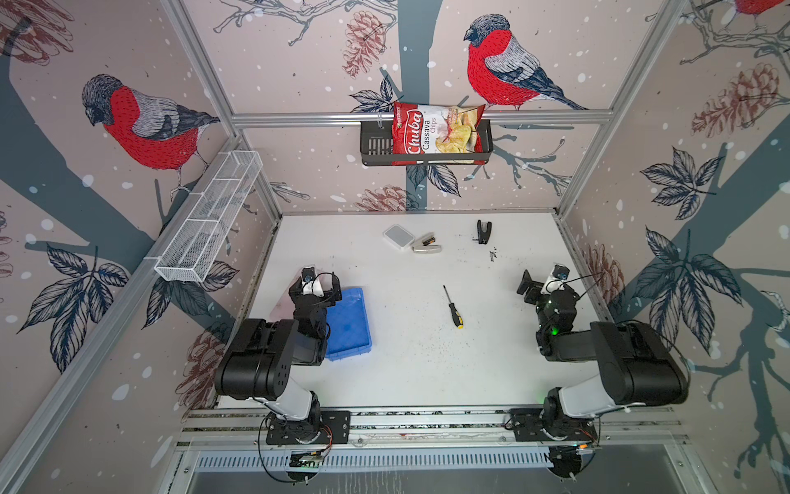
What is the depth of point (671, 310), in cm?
76.3
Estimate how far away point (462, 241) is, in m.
1.143
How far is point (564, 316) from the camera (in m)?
0.694
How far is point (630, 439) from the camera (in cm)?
73.5
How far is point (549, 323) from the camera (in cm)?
72.1
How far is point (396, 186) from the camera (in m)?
1.190
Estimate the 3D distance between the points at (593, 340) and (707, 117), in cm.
56.9
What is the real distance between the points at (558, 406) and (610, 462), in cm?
22.3
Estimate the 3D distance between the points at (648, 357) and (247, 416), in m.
0.895
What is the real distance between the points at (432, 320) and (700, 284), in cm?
65.5
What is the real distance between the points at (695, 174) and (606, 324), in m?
0.464
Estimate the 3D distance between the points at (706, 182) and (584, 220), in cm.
48.0
